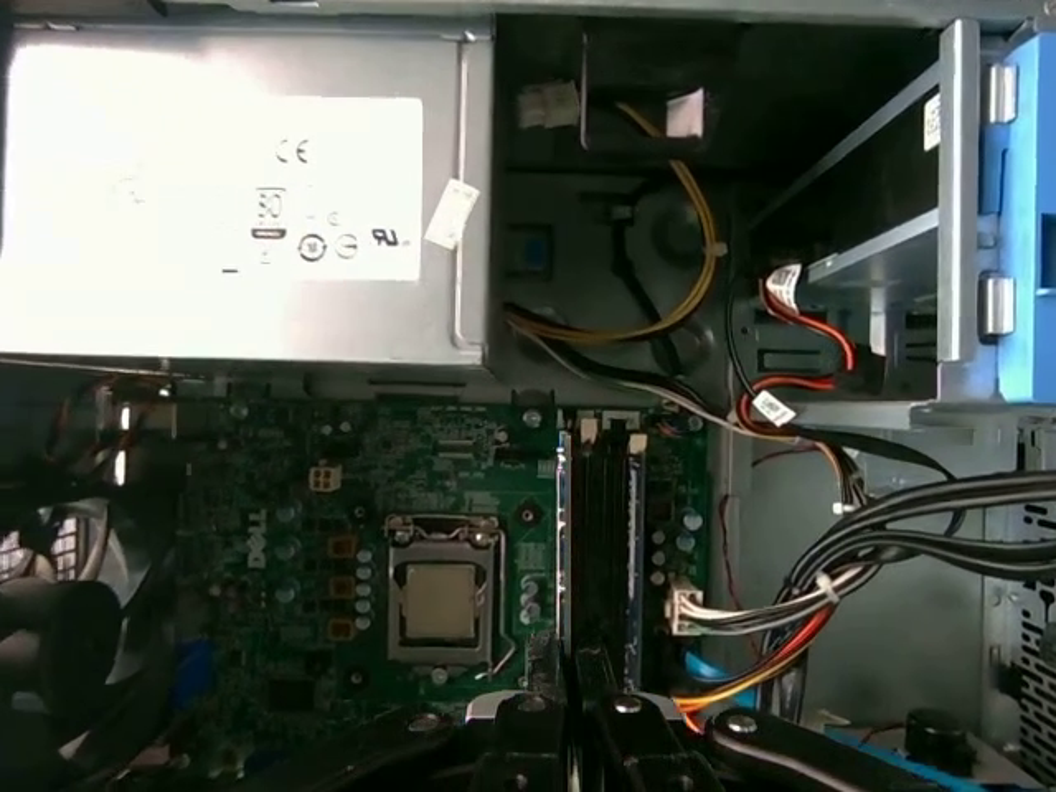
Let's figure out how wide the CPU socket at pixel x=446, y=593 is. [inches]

1.9 inches

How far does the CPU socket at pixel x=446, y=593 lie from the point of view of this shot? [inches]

11.3 inches

